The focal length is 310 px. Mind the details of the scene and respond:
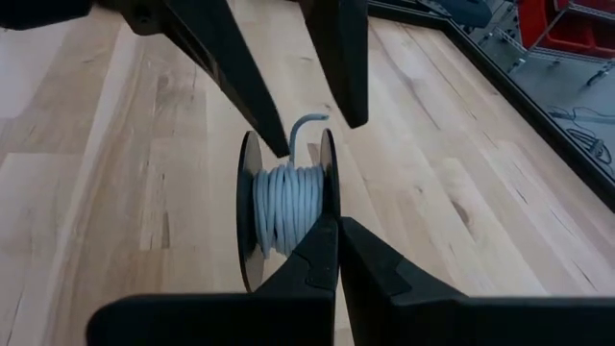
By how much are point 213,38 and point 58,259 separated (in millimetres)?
171

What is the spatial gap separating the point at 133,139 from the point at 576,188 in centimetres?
48.7

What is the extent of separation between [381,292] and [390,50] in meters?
0.490

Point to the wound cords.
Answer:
[285, 206]

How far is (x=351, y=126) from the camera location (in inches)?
4.70

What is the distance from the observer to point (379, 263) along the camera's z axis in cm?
7.0

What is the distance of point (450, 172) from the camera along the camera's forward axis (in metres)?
0.330

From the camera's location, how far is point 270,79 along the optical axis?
35.1 cm

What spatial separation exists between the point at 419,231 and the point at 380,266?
21.4 centimetres

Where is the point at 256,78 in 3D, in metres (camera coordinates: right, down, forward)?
(-0.017, -0.031, 0.098)

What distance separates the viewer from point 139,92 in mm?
283

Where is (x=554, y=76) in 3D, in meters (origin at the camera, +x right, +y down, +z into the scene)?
(2.362, -0.946, 2.958)

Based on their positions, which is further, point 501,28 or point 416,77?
point 501,28

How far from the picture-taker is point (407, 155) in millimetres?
329

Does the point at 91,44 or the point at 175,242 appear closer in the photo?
the point at 175,242

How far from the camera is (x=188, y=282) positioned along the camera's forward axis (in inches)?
7.50

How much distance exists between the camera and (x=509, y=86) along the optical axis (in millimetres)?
491

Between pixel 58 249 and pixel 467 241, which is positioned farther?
pixel 467 241
